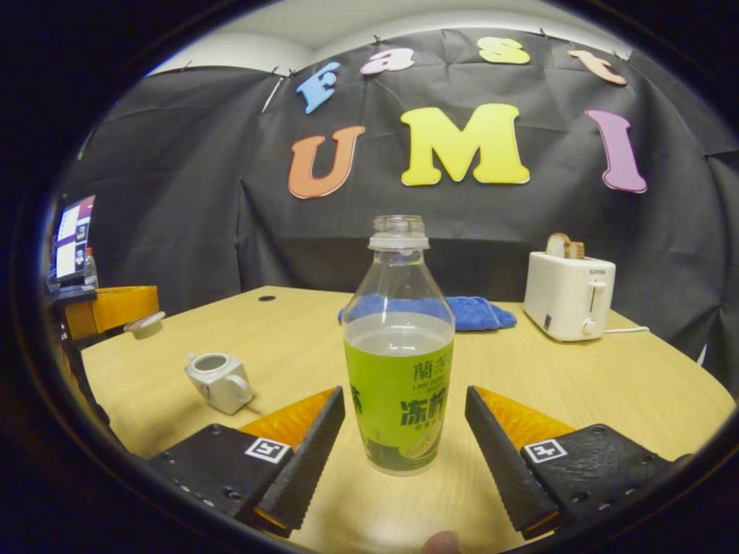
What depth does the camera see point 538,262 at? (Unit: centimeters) 45.1cm
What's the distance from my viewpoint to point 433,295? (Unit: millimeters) 134mm
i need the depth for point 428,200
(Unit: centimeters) 66.4cm
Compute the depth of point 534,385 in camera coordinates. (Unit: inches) 9.3in
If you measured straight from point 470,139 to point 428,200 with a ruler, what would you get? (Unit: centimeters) 24.5cm
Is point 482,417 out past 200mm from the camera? No
